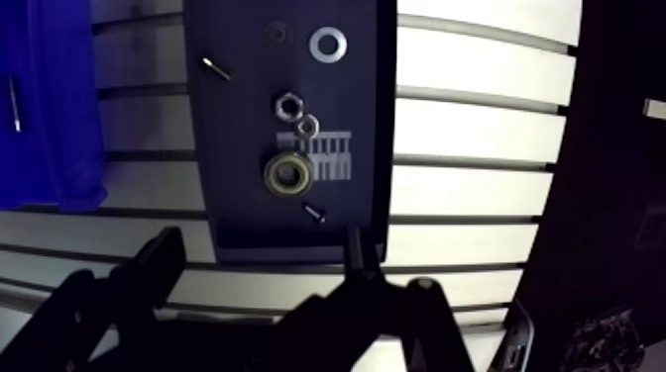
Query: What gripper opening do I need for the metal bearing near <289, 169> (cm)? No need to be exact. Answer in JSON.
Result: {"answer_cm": 3}
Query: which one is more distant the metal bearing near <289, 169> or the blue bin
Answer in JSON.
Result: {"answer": "metal bearing"}
